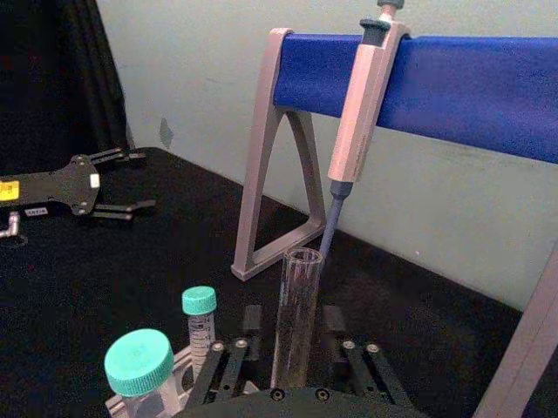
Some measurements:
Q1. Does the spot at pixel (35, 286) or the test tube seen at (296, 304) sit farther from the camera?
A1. It would be the spot at pixel (35, 286).

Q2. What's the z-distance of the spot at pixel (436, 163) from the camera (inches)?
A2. It's about 15.0 in away.

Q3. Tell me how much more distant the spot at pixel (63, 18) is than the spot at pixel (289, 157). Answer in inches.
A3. My estimate is 9.9 in.

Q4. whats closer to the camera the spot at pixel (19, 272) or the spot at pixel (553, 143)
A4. The spot at pixel (553, 143), I think.

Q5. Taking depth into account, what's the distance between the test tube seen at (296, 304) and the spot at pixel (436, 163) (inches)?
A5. About 12.1 in.

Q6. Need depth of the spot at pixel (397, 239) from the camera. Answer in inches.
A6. Roughly 17.9 in.

